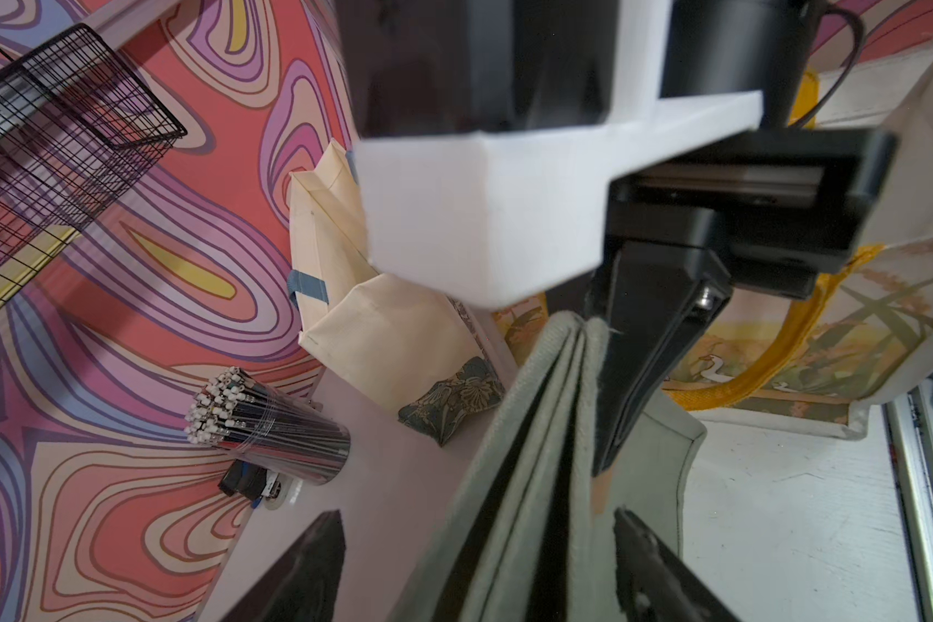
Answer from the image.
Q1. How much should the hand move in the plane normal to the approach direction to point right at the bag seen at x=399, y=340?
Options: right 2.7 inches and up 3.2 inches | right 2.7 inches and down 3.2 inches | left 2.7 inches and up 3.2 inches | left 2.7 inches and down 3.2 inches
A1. left 2.7 inches and down 3.2 inches

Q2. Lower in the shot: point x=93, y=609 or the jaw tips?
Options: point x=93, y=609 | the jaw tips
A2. point x=93, y=609

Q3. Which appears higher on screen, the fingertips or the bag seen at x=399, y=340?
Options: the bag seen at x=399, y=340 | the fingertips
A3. the bag seen at x=399, y=340

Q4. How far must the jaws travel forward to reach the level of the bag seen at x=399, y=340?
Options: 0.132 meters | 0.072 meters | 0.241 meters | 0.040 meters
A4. 0.241 meters

